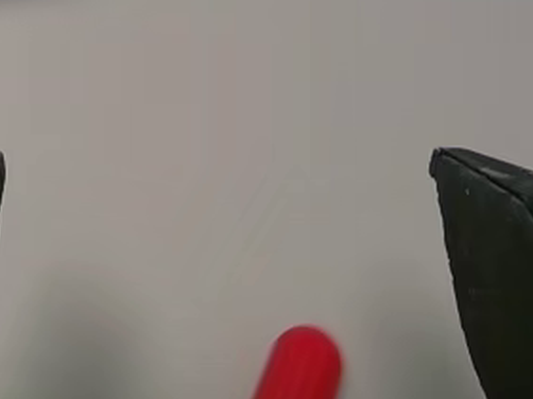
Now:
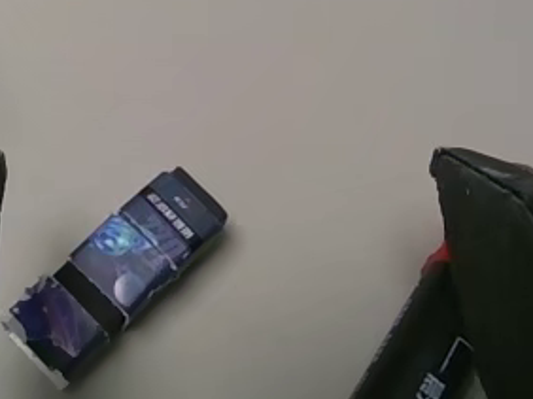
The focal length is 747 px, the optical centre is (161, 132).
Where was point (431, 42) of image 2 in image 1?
[202, 217]
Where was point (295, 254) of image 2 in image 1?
out of view
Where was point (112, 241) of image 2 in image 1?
out of view
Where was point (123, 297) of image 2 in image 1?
out of view
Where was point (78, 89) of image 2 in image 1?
out of view
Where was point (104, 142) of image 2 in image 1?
out of view
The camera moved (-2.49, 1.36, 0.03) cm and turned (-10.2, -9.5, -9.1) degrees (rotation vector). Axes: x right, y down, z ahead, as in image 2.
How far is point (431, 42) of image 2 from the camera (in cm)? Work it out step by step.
In image 1: (202, 217)
Lens distortion: small
Corrected for the turn = (202, 217) rotated by (10.2, 9.5, 9.1) degrees = (324, 100)
Disparity in x = 324 - 431 = -107 px
Pixels from centre = 324 - 161 = 163 px
Depth = (focal length * move right - pixels from centre * move ahead) / disparity = (747 * (-2.49) - 163 * 0.03) / (-107) = (-1860.03 - 4.89) / (-107) = -1864.92 / (-107) = 17.4 cm
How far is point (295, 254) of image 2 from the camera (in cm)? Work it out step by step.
In image 1: out of view, so can't triangulate
Depth ~ 15.3 cm
